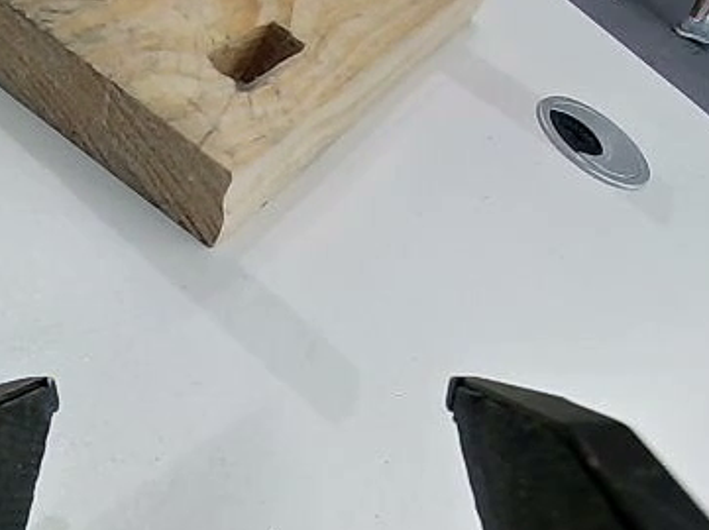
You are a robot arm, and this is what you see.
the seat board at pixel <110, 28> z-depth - 0.16 meters.
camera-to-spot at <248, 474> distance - 0.13 meters.
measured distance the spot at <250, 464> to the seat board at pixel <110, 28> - 0.12 meters.
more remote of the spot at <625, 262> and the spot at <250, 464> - The spot at <625, 262>.
